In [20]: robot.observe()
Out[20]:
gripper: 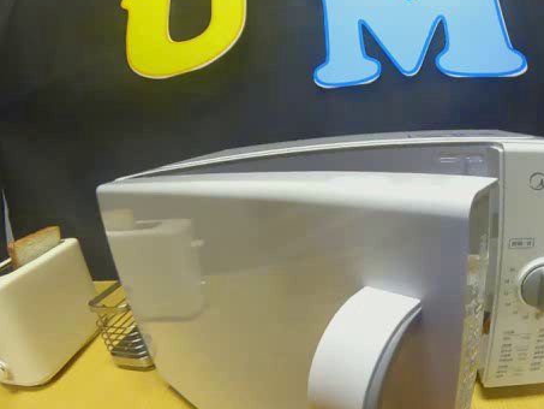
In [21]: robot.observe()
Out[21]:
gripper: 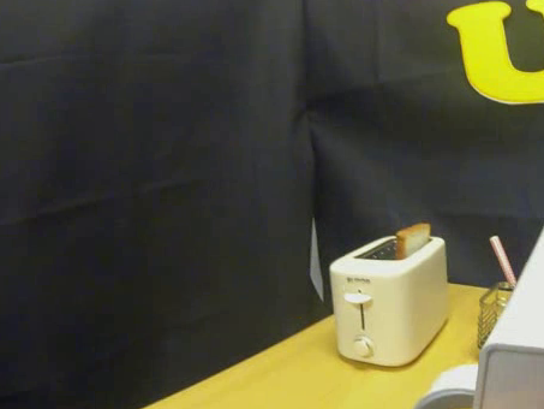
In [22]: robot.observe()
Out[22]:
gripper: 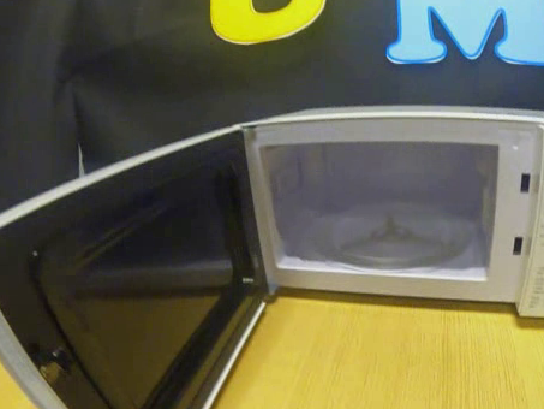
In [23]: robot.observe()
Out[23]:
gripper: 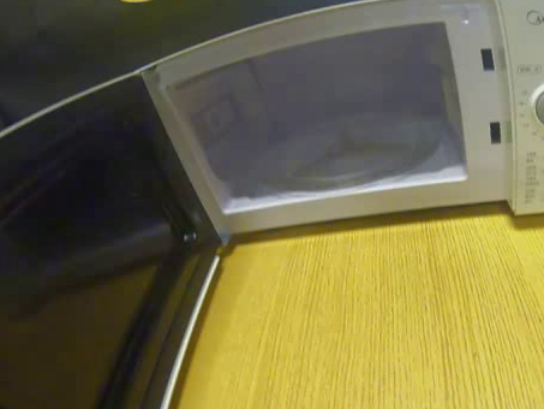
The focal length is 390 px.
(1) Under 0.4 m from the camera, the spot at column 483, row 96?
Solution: Yes.
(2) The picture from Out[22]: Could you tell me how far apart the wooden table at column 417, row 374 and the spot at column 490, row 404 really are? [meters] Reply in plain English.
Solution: The direct distance between the wooden table at column 417, row 374 and the spot at column 490, row 404 works out to 0.079 m.
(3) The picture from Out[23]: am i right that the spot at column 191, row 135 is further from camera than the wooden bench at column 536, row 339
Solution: Yes.
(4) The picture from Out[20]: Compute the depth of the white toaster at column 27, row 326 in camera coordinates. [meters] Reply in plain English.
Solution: The camera sees the white toaster at column 27, row 326 at a depth of 0.422 m.
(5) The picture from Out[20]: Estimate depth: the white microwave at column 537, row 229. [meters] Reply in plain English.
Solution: From where the picture was taken, the white microwave at column 537, row 229 is about 0.216 m away.
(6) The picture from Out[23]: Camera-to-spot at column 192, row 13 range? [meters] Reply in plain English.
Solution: The spot at column 192, row 13 sits 0.672 m from the camera.
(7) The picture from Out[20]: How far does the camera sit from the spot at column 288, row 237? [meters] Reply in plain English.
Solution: The range from the camera to the spot at column 288, row 237 is 0.139 m.
